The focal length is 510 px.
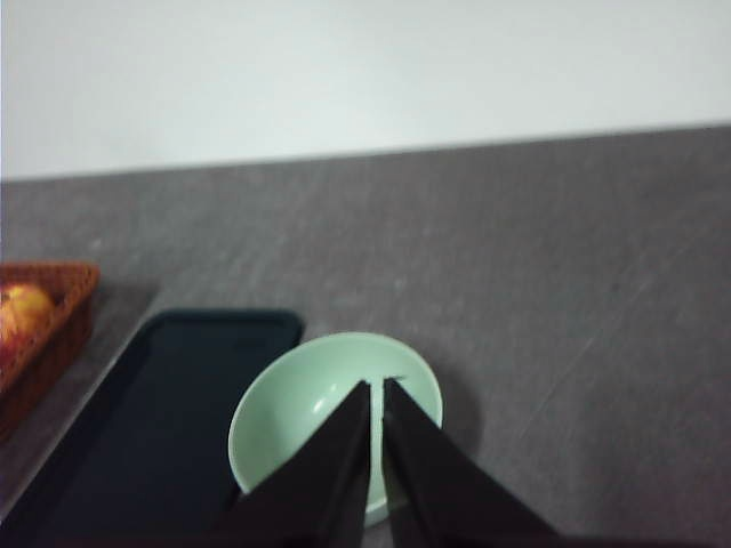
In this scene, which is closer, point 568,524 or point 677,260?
point 568,524

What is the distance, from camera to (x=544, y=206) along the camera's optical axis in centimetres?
55.3

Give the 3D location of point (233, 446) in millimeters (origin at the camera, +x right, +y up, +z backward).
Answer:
(-88, -108, -321)

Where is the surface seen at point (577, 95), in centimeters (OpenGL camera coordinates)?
(24.4, 21.4, -62.7)

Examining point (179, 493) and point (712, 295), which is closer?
point (179, 493)

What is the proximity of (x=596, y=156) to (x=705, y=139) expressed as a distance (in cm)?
12.2

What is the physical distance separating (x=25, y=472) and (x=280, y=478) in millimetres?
430

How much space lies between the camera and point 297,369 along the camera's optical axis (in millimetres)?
377

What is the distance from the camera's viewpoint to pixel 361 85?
2.193ft

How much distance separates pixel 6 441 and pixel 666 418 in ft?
1.670

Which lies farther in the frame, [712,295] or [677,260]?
[677,260]

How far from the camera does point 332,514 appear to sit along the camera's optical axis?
72mm

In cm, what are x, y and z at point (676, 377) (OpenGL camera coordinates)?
(21.3, -7.4, -36.7)

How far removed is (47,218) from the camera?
0.748m

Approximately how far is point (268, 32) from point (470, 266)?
397 millimetres

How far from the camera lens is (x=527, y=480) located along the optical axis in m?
0.330

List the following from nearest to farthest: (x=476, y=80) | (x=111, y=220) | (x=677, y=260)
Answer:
(x=677, y=260), (x=476, y=80), (x=111, y=220)

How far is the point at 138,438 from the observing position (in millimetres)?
404

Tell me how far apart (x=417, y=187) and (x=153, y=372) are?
1.173 ft

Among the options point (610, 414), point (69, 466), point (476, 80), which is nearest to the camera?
point (610, 414)

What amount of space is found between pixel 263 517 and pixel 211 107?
0.742 meters

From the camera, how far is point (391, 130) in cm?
70.2

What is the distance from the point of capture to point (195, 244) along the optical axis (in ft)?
2.027
